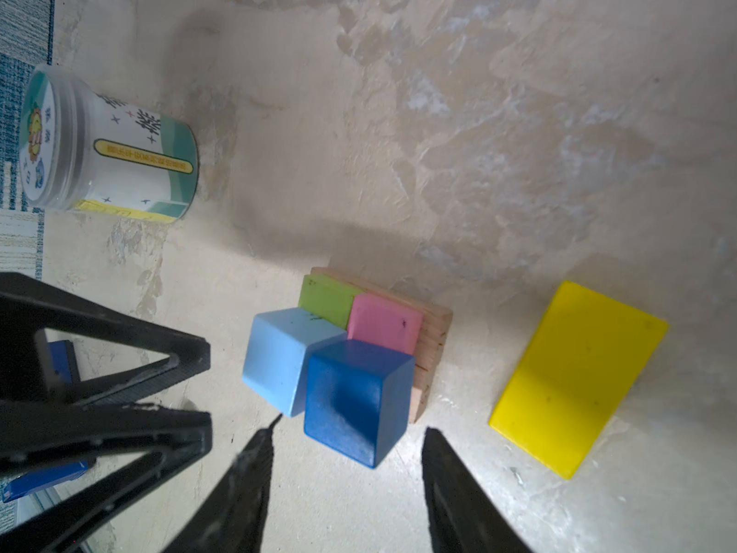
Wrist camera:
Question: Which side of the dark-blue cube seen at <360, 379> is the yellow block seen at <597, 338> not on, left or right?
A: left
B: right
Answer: A

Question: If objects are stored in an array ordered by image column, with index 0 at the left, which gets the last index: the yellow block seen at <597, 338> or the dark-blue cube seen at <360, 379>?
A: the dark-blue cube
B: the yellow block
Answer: B

